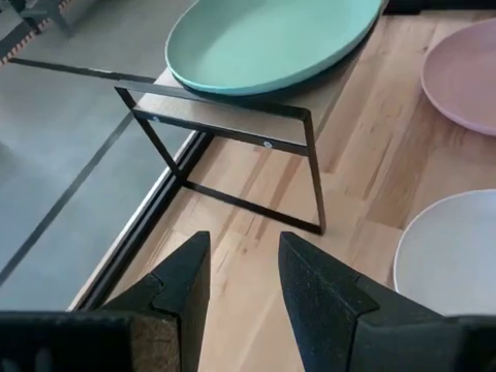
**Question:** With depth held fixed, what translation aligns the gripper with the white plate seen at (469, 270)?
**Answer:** Right: 219 millimeters, down: 118 millimeters.

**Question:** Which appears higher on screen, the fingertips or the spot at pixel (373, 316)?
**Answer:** The fingertips.

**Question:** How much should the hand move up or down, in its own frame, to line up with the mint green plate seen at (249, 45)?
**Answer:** Up: 76 millimeters.

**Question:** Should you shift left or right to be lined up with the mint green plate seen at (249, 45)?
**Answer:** Right.

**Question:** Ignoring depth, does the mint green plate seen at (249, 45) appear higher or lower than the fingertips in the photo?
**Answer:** Higher.

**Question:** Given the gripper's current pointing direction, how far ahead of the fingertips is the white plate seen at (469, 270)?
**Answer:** About 164 millimeters.

